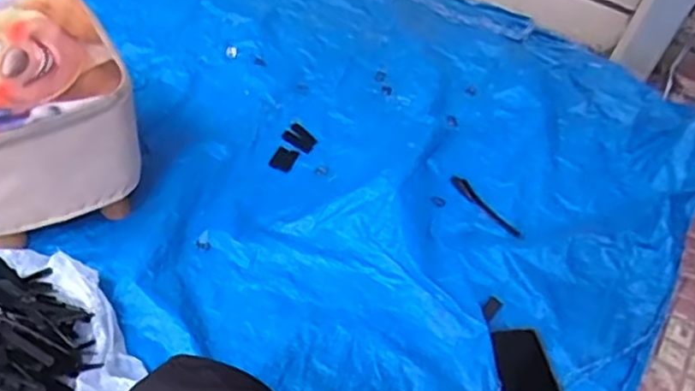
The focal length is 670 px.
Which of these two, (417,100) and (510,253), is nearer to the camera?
(510,253)

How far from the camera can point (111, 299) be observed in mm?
866

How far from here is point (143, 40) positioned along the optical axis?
1246mm

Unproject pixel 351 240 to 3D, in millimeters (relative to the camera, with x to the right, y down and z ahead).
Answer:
(5, 68, 1010)

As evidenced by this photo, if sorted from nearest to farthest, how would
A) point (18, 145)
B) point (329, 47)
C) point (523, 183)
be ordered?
point (18, 145) → point (523, 183) → point (329, 47)

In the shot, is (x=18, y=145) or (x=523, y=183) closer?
(x=18, y=145)

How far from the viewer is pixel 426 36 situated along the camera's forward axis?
4.438ft

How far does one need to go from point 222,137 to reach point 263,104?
0.106 m

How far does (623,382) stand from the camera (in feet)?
3.042

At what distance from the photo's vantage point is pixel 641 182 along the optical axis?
1171 mm

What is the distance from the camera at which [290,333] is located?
2.961 feet

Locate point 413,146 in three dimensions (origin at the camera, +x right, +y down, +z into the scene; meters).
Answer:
(0.107, -0.080, 1.135)

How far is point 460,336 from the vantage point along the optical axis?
91.3 centimetres

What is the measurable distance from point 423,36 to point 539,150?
1.070ft

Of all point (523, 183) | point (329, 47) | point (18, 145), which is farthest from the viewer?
point (329, 47)

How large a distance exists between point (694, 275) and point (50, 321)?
3.086 ft

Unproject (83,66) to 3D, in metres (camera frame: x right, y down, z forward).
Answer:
(-0.332, -0.163, 0.819)

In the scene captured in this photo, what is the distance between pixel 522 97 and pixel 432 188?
30.9cm

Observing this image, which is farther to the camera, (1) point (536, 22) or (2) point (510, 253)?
(1) point (536, 22)

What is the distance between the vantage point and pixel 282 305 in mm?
933

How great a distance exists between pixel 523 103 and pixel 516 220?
29.0cm

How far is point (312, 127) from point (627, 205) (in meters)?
0.528

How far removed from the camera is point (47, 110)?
2.490 feet
